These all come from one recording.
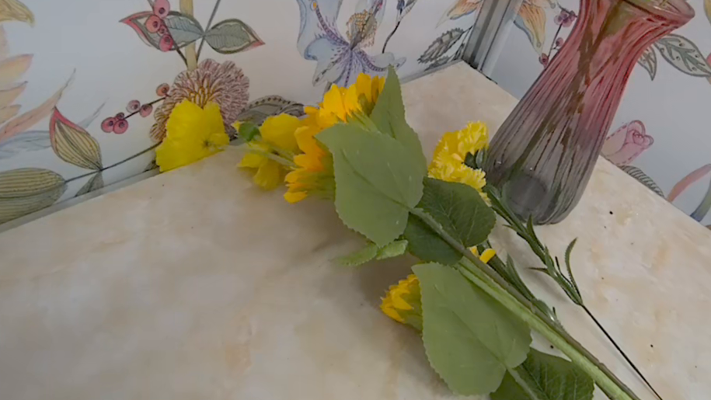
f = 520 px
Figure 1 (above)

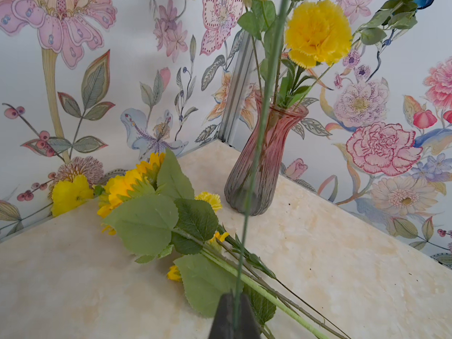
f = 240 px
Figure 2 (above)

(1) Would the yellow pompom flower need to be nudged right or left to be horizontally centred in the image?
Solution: left
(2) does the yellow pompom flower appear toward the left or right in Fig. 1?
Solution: left
